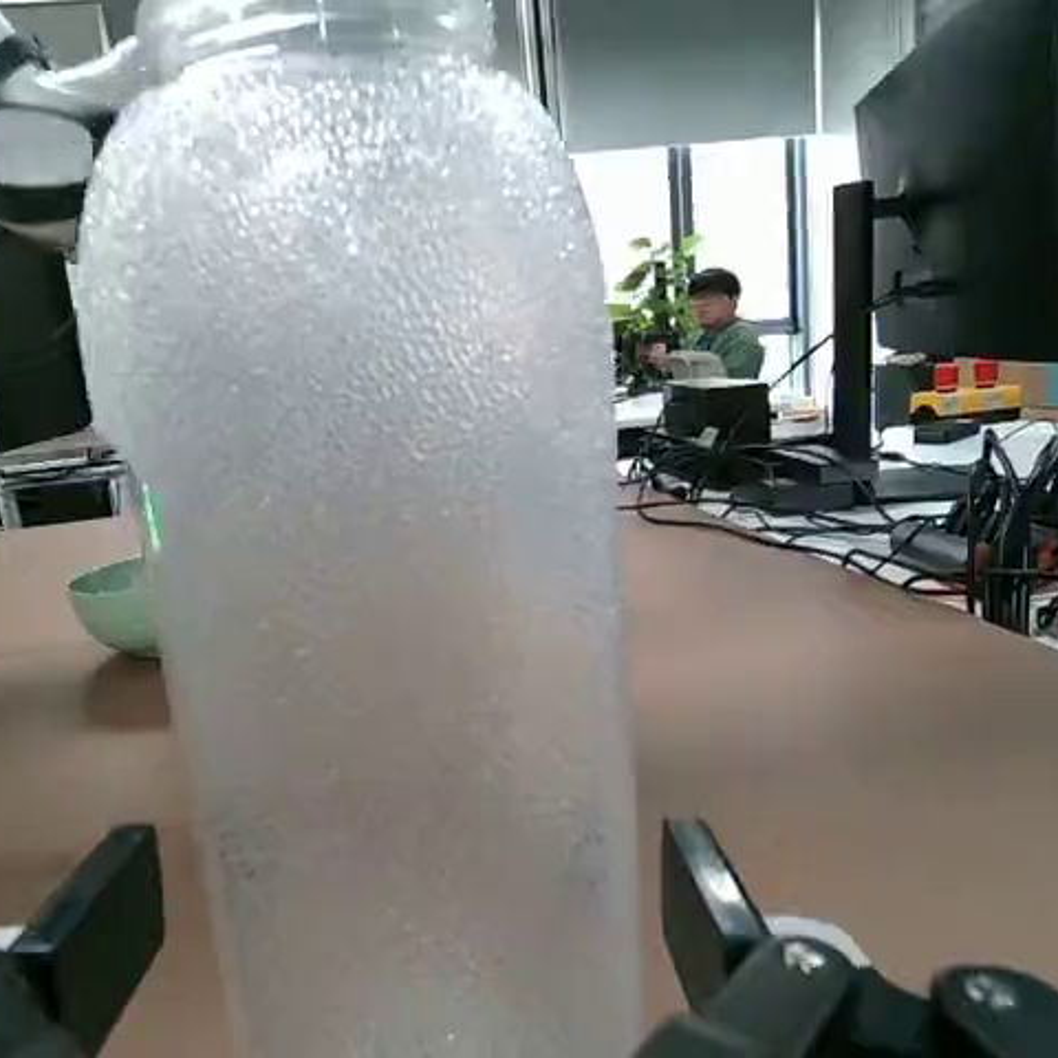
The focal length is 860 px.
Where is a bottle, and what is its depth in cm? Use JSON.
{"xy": [397, 552], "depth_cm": 12.1}
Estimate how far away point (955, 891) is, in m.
0.28
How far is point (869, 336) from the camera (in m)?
0.93
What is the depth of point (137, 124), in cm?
11.5
